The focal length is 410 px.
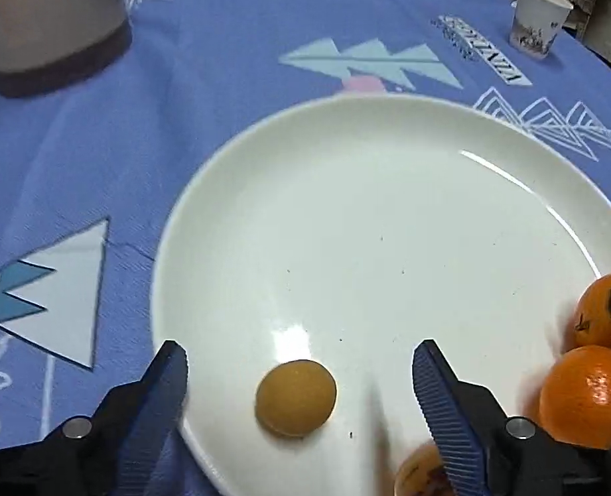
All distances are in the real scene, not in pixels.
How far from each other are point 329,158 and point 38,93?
0.937 feet

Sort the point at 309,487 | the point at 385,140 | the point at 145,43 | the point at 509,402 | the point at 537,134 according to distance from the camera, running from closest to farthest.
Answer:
the point at 309,487 < the point at 509,402 < the point at 385,140 < the point at 537,134 < the point at 145,43

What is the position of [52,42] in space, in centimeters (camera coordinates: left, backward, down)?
(22.2, -27.3, -18.0)

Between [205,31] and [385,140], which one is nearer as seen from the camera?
[385,140]

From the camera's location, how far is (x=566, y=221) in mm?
217

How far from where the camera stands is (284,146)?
21.6 centimetres

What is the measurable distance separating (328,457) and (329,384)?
1.21 inches

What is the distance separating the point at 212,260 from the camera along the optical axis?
0.177 m

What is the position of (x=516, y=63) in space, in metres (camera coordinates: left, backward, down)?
(-0.238, -0.382, -0.206)

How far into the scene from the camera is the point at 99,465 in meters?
0.066

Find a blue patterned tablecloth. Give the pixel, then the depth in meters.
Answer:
[180,136], 0.261 meters

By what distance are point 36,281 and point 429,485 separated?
0.680ft

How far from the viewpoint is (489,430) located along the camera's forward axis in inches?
2.99

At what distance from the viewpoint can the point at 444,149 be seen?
241mm

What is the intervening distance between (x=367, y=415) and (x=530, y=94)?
350 mm

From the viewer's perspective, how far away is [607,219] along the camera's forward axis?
0.199m

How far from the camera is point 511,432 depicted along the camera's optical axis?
0.073m

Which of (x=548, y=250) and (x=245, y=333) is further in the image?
(x=548, y=250)

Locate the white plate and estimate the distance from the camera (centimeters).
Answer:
(366, 162), 23.4 centimeters
